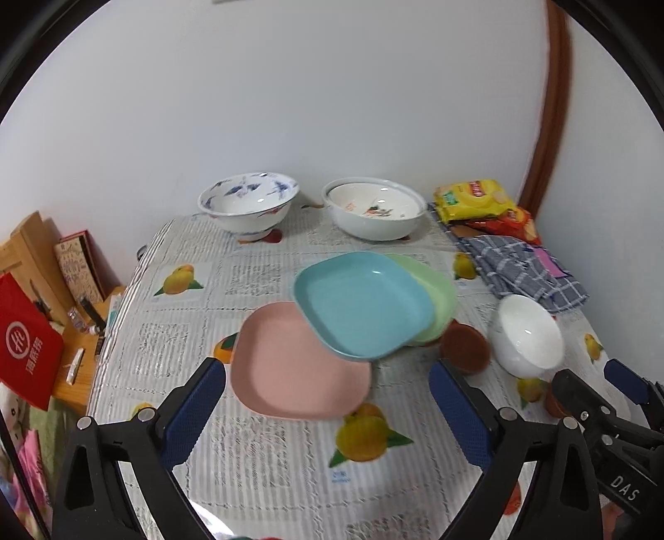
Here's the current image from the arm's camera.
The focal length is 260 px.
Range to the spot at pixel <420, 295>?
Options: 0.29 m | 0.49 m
0.29 m
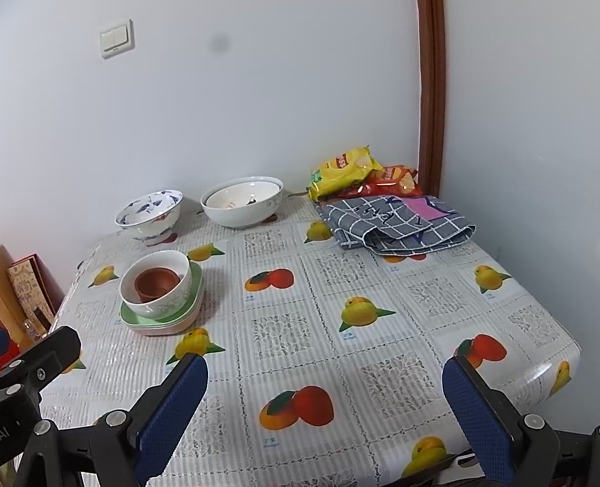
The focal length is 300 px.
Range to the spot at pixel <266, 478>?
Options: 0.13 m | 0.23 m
0.23 m
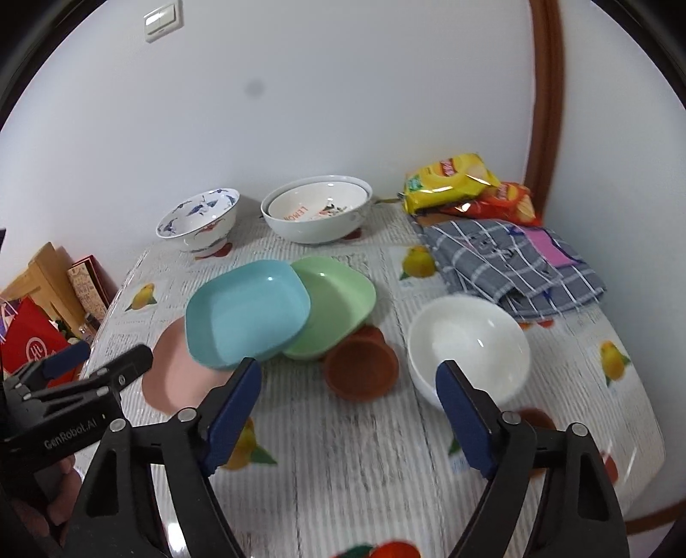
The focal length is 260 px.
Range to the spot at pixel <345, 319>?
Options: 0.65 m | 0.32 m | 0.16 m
0.32 m
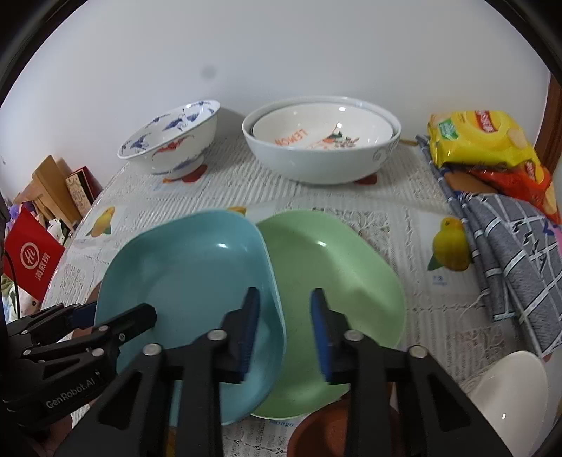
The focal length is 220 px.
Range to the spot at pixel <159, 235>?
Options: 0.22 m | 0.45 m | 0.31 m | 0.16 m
0.16 m
